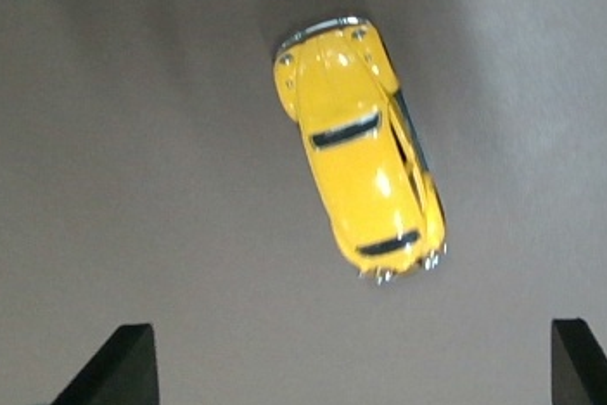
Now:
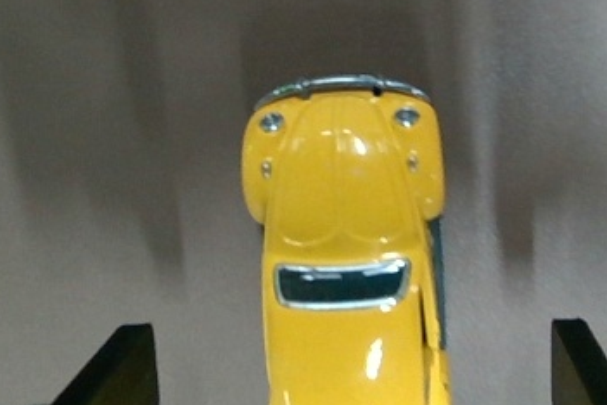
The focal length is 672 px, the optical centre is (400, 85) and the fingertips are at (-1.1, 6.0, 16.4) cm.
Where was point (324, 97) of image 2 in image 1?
[312, 39]
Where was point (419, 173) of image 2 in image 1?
[373, 63]
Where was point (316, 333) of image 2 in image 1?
[340, 160]
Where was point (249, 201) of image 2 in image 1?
[285, 104]
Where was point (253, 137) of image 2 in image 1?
[278, 70]
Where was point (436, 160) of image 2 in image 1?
[382, 53]
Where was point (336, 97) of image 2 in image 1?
[318, 37]
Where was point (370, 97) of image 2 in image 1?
[338, 31]
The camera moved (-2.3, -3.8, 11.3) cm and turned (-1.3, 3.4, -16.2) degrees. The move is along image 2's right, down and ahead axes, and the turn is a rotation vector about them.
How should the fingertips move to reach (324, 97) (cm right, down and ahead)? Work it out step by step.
Same point in image 1: (312, 39)
Lens distortion: small
Corrected for the turn = (312, 39) rotated by (1.3, -3.4, 16.2) degrees = (290, -5)
Shift in y = -5 - 97 = -102 px
Pixels from centre = -5 - 85 = -90 px
Depth = (focal length × move down - pixels from centre × move ahead) / shift = (672 × (-3.8) - (-90) × 11.3) / (-102) = (-2553.6 - (-1017)) / (-102) = -1536.6 / (-102) = 15.1 cm
Right of the camera = (x - centre x) × depth / focal length = (324 - 400) × 15.1 / 672 = -1.7 cm
Down from the camera = (y - centre y) × depth / focal length = (97 - 85) × 15.1 / 672 = 0.3 cm
Offset = (right, down, depth) - fingertips = (-1.7, 0.3, 15.1) - (-1.1, 6.0, 16.4) = (-0.6, -5.7, -1.3) cm
Between the fingers? no
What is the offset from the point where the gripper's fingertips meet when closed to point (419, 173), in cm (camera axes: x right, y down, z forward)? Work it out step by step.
Same point in image 1: (373, 63)
Lens distortion: small
Corrected for the turn = (373, 63) rotated by (1.3, -3.4, 16.2) degrees = (343, 35)
Shift in y = 35 - 173 = -138 px
Pixels from centre = 35 - 85 = -50 px
Depth = (focal length × move down - pixels from centre × move ahead) / shift = (672 × (-3.8) - (-50) × 11.3) / (-138) = (-2553.6 - (-565)) / (-138) = -1988.6 / (-138) = 14.4 cm
Right of the camera = (x - centre x) × depth / focal length = (419 - 400) × 14.4 / 672 = 0.4 cm
Down from the camera = (y - centre y) × depth / focal length = (173 - 85) × 14.4 / 672 = 1.9 cm
Offset = (right, down, depth) - fingertips = (0.4, 1.9, 14.4) - (-1.1, 6.0, 16.4) = (1.5, -4.1, -2.0) cm
Between the fingers? no
